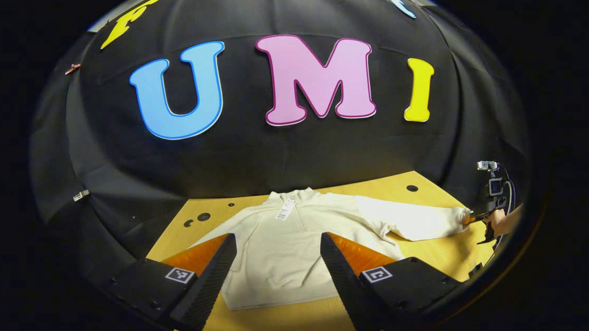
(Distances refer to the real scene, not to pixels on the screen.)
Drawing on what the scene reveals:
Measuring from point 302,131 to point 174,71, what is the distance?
18.10 inches

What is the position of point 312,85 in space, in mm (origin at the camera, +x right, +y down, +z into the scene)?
(54, -250, 417)

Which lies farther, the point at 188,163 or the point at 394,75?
the point at 188,163

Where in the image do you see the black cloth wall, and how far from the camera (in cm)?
[279,152], 54.6 cm

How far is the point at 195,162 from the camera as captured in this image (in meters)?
0.522

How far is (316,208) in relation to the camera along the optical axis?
561 mm

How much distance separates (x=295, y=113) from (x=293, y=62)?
0.559 ft

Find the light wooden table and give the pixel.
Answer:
[431, 192]

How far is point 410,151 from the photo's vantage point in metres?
0.609

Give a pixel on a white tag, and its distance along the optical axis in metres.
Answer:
[285,209], 0.581 metres

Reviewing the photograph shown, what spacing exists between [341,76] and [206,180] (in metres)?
0.625

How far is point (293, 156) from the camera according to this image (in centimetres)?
56.2

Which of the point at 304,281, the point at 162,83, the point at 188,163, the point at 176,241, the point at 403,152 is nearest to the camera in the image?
the point at 304,281

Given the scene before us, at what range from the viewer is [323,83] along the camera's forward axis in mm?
416

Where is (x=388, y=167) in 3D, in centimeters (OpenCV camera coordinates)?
(40.7, 1.0, 64.4)

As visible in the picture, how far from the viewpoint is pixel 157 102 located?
0.357 m

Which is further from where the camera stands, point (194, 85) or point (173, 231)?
point (173, 231)

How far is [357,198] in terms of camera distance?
570 millimetres

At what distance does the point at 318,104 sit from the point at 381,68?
26.8cm

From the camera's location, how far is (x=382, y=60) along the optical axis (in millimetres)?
386
